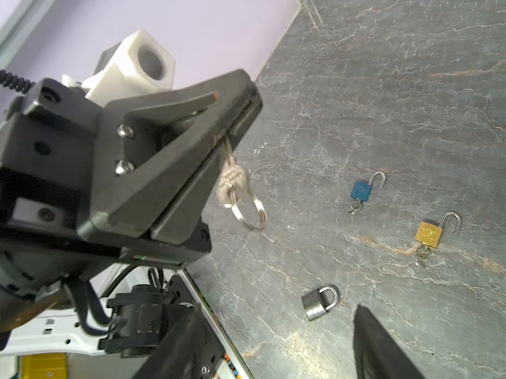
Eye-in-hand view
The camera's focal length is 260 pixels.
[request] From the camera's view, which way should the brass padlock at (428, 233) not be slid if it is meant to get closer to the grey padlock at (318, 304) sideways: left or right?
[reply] Right
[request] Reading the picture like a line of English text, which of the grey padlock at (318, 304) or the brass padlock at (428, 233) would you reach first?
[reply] The grey padlock
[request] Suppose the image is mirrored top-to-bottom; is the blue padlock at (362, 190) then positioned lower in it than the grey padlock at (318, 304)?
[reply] Yes
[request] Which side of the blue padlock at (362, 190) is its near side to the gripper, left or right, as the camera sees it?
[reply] Left
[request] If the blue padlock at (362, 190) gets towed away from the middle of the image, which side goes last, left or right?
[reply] Left
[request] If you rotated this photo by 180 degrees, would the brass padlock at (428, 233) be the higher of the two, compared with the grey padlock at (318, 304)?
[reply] No
